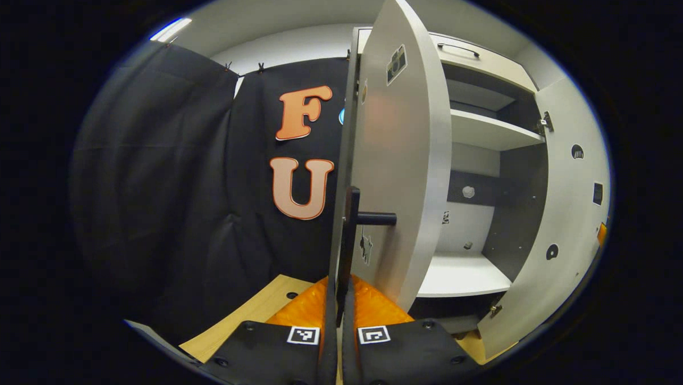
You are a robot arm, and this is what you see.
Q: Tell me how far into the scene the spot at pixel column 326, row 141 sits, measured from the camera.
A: approx. 13.9 inches
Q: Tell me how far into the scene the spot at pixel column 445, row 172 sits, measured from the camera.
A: approx. 3.3 inches
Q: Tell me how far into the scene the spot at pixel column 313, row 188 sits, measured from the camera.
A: approx. 14.6 inches
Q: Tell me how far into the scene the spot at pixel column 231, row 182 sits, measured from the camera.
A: approx. 15.1 inches
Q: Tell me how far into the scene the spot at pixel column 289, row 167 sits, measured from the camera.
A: approx. 14.8 inches
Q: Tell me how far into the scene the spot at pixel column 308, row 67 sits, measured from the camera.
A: approx. 13.1 inches
